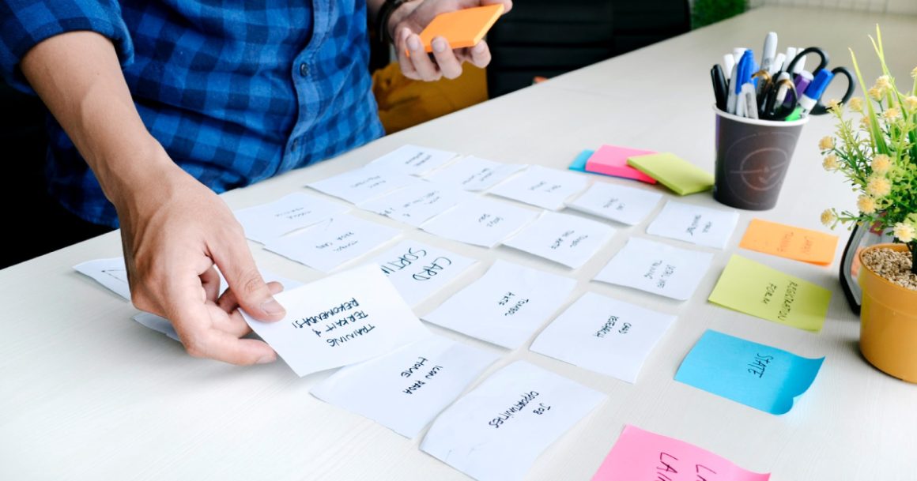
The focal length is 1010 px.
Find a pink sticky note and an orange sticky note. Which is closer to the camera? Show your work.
Pink sticky note: pixel (666, 461), depth: about 51.4 cm
Orange sticky note: pixel (790, 242), depth: about 72.4 cm
Comparison: 51.4 < 72.4
Closer: pink sticky note
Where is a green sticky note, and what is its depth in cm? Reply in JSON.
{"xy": [771, 294], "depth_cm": 65.6}
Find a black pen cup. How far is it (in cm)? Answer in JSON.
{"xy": [752, 159], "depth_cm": 76.4}
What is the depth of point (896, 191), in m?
0.56
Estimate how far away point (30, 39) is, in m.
0.64
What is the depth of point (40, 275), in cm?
67.0
